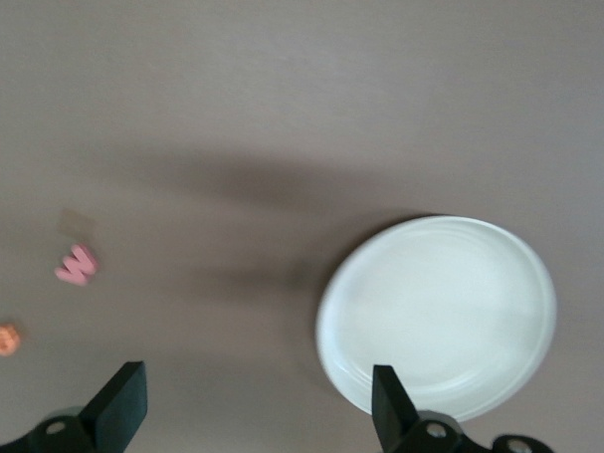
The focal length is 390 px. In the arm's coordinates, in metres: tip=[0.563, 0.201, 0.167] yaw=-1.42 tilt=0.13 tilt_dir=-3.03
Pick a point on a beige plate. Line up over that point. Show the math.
Beige plate: at (436, 316)
Where the gripper would land: (274, 252)
Error right in the picture ≈ 0.145 m
Error up in the picture ≈ -0.060 m
Picture right, in the arm's axes = (cos(yaw), sin(yaw)) = (cos(-1.42), sin(-1.42)) = (0.150, -0.989)
Picture up, in the arm's axes = (-sin(yaw), cos(yaw)) = (0.989, 0.150)
Move = error right * picture right + error up * picture up = 0.145 * (0.150, -0.989) + (-0.060) * (0.989, 0.150) = (-0.038, -0.152) m
Target = tip + move = (0.563, 0.201) + (-0.038, -0.152) = (0.525, 0.049) m
Distance to move = sqrt((-0.038)^2 + (-0.152)^2) = 0.157 m
Lined up to begin with (within 0.02 m)? 0.157 >= 0.02, so no
